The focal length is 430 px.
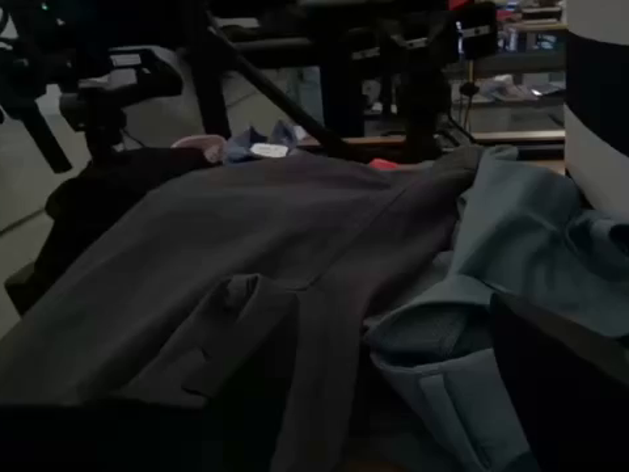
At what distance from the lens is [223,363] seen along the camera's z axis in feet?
0.228

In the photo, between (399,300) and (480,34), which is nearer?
(399,300)

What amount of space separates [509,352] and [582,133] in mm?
314

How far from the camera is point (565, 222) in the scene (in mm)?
312

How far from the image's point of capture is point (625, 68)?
0.752 feet

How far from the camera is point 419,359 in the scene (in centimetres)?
21.3

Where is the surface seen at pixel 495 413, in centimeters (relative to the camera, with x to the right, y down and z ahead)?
(8.1, 8.0, 18.3)

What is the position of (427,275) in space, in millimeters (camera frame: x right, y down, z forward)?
(72, 25, 265)

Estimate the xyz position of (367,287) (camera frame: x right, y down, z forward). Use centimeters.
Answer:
(3.2, 3.1, 25.0)

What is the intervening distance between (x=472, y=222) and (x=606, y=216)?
0.095 metres

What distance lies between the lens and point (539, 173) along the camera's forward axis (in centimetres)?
32.1

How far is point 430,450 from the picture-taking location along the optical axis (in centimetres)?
22.8

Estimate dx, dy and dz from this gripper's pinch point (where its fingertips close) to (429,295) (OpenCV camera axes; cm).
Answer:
(3.7, 1.1, 10.1)

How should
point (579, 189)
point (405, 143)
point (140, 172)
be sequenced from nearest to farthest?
point (579, 189), point (140, 172), point (405, 143)

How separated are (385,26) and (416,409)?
475 mm

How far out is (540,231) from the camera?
0.284m

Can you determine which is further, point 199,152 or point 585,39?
point 199,152

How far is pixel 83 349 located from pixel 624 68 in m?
0.356

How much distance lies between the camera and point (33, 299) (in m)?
0.412

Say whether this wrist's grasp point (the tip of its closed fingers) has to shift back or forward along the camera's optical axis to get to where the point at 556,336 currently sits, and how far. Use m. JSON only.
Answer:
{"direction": "back", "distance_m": 0.033}

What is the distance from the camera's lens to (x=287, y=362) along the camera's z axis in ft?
0.315

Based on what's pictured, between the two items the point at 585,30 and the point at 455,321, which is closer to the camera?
the point at 455,321

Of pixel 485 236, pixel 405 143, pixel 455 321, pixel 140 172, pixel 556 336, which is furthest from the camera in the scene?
pixel 405 143

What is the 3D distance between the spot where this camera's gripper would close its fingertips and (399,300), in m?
0.145

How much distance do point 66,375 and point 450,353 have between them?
214mm

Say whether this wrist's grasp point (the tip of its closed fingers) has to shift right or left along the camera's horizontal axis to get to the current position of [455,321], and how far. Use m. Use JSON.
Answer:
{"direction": "right", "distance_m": 0.049}

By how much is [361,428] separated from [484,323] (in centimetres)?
10.5
